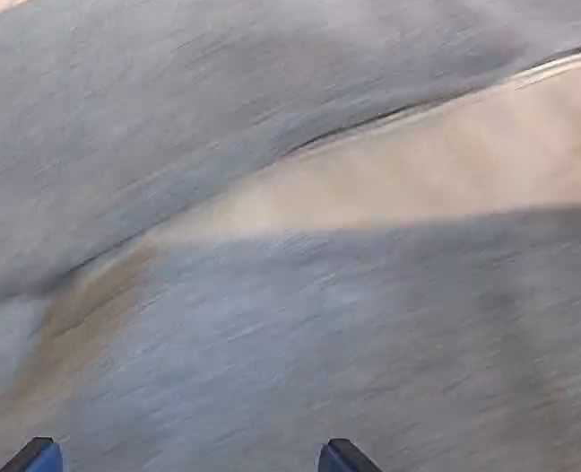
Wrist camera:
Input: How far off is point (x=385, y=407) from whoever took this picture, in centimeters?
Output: It's roughly 23 cm from the lens.
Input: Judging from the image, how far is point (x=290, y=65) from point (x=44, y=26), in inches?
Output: They're about 7 in apart.
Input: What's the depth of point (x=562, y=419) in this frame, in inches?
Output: Point (x=562, y=419) sits about 9 in away.
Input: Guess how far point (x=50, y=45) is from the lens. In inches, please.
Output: It's about 15 in away.
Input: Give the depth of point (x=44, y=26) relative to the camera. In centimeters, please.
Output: 38 cm or so.
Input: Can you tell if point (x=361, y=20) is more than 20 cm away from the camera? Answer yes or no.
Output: Yes
